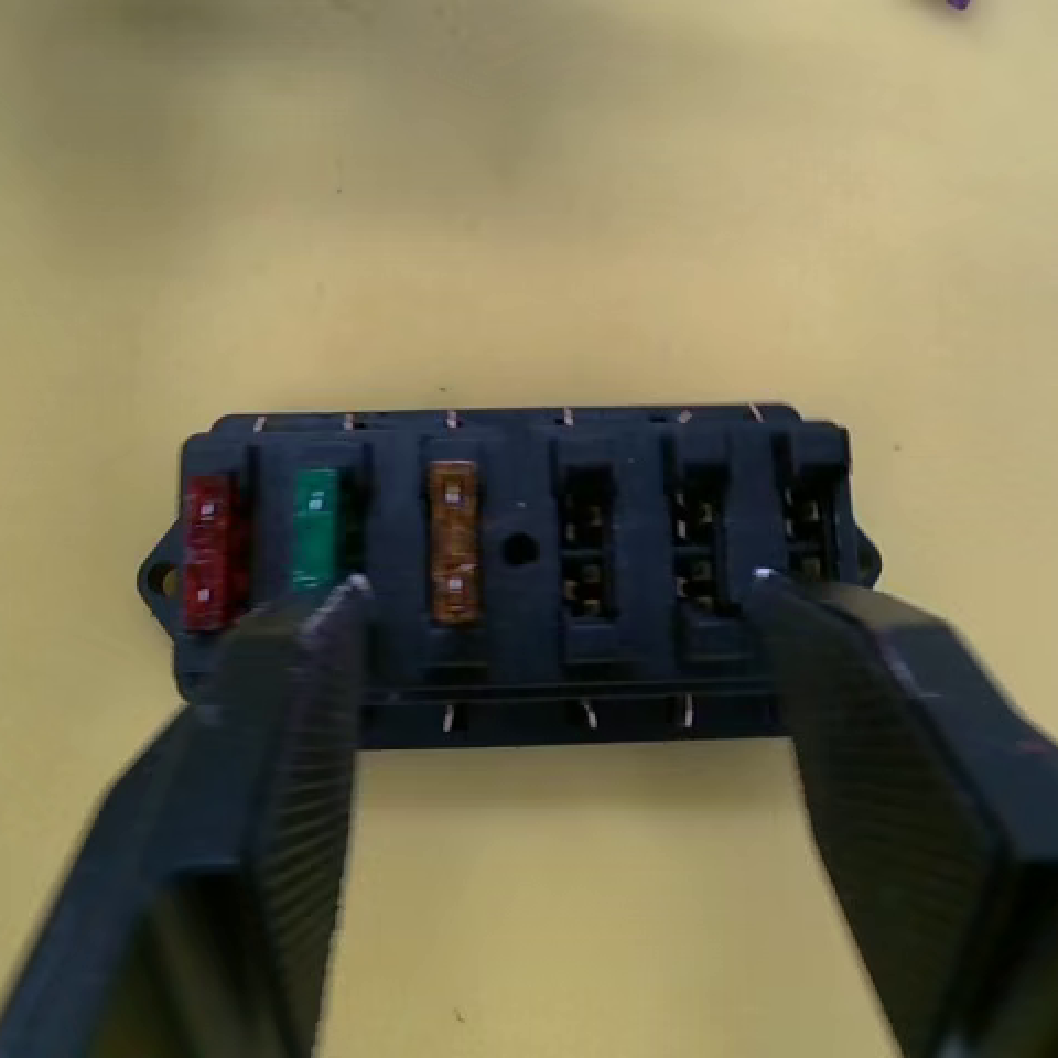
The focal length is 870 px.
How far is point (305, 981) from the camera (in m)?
0.07
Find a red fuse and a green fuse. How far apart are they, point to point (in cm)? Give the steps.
Red fuse: pixel (214, 583), depth ≈ 11.2 cm
Green fuse: pixel (318, 486), depth ≈ 11.5 cm
Gap across the image ≈ 1.8 cm
Depth gap = 11.5 - 11.2 = 0.3 cm
Total distance = sqrt(gap across the image^2 + depth gap^2) = sqrt(1.8^2 + 0.3^2) = 1.8 cm
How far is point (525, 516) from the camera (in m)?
0.12
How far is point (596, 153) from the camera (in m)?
0.17
